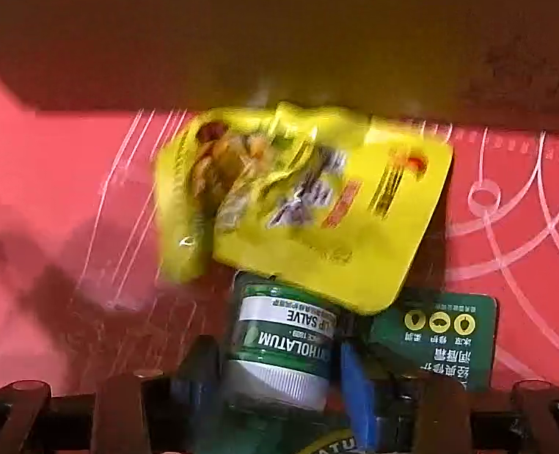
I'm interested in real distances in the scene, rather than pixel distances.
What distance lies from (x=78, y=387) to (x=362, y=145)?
141mm

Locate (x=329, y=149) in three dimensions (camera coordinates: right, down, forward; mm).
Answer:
(18, -27, 195)

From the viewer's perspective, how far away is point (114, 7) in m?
0.171

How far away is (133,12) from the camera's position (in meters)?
0.173

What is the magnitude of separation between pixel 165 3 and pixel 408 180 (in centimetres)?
10.1

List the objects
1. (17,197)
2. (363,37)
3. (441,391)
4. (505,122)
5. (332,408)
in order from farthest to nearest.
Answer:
(17,197) > (505,122) > (363,37) > (332,408) > (441,391)

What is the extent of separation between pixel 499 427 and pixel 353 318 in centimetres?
8.8

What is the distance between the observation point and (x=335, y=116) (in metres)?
0.200

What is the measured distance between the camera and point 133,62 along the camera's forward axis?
0.201 m

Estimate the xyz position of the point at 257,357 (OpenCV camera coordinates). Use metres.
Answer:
(-0.005, 0.032, 0.132)

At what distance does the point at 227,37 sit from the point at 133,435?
139 mm

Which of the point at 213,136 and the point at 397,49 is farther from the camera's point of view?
the point at 213,136

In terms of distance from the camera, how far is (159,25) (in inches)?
6.96

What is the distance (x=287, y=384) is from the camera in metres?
0.130

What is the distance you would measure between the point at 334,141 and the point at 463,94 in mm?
50

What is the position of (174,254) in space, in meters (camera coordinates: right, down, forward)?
(-0.035, 0.009, 0.180)

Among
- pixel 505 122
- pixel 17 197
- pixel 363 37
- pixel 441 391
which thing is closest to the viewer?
pixel 441 391

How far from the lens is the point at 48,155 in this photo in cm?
24.7

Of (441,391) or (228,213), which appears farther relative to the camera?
(228,213)

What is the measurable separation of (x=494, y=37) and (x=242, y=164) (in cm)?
9.3

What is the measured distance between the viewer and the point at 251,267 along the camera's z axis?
165 millimetres

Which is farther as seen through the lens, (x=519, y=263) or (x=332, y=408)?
(x=519, y=263)

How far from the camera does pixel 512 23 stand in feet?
0.462
